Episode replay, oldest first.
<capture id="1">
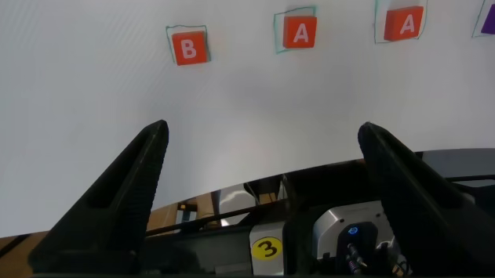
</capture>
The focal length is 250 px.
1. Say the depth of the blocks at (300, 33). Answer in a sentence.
Seen from the camera, the blocks at (300, 33) lie at a depth of 254 mm.
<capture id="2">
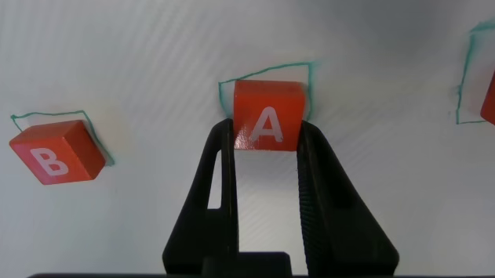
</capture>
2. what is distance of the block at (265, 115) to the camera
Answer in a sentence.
Along the camera's viewing axis, the block at (265, 115) is 111 mm out.
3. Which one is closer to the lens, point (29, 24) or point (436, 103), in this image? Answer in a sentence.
Between point (29, 24) and point (436, 103), the one closer to the camera is point (29, 24).
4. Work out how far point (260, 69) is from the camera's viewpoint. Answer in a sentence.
From the lens, point (260, 69) is about 112 mm away.
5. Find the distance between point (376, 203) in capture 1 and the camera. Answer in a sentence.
Point (376, 203) in capture 1 appears at a camera distance of 405 mm.
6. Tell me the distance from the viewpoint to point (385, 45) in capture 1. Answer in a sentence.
The distance from the camera to point (385, 45) in capture 1 comes out to 288 mm.
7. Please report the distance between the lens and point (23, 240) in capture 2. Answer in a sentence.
Point (23, 240) in capture 2 is at a depth of 185 mm.
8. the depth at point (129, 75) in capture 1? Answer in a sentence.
Point (129, 75) in capture 1 is at a depth of 266 mm.
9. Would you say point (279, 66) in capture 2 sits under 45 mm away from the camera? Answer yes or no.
No
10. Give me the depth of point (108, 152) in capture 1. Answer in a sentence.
Judging by eye, point (108, 152) in capture 1 is 307 mm from the camera.
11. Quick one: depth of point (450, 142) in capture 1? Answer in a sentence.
Point (450, 142) in capture 1 appears at a camera distance of 376 mm.
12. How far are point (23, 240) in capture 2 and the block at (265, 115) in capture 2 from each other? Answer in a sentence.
distance from point (23, 240) in capture 2 to the block at (265, 115) in capture 2 is roughly 210 mm
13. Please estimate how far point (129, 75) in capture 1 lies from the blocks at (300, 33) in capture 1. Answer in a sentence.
As the crow flies, point (129, 75) in capture 1 to the blocks at (300, 33) in capture 1 is 183 mm.
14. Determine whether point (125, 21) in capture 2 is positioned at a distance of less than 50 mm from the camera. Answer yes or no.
No
